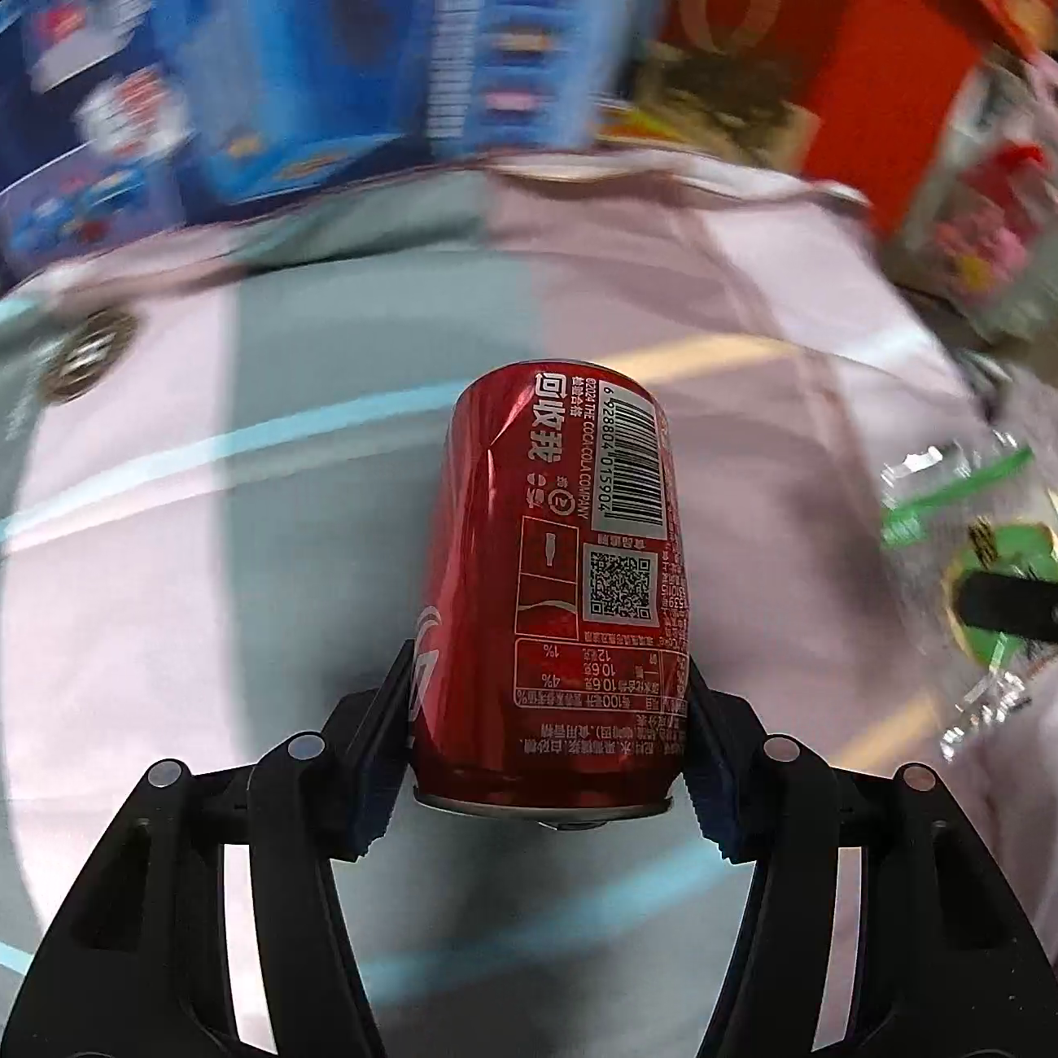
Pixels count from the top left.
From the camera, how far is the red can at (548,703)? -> About 8.1 centimeters.
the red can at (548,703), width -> About 5.2 centimeters.
